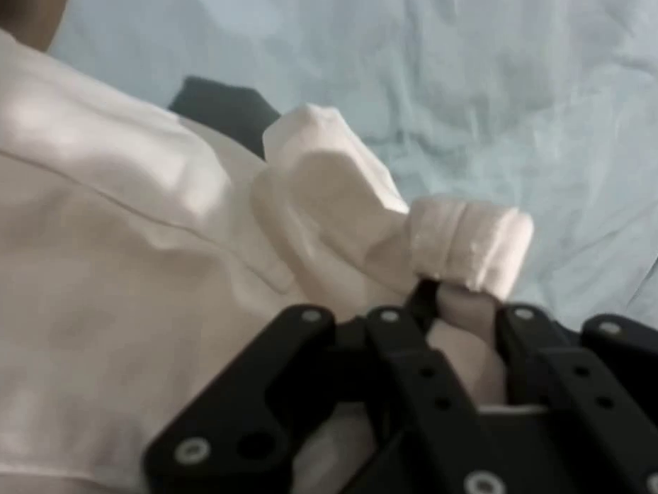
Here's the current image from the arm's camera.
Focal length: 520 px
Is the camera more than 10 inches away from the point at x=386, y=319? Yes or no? No
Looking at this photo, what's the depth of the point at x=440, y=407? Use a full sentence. The picture puts the point at x=440, y=407 at a depth of 3.4 inches.
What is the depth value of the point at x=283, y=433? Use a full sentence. Looking through the camera, the point at x=283, y=433 is about 3.5 inches away.
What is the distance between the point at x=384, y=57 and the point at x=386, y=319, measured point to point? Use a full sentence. The direct distance between the point at x=384, y=57 and the point at x=386, y=319 works out to 10.3 inches.
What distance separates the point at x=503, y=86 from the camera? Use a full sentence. The distance from the camera to the point at x=503, y=86 is 15.9 inches.
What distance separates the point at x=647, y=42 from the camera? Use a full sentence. The camera sees the point at x=647, y=42 at a depth of 17.7 inches.
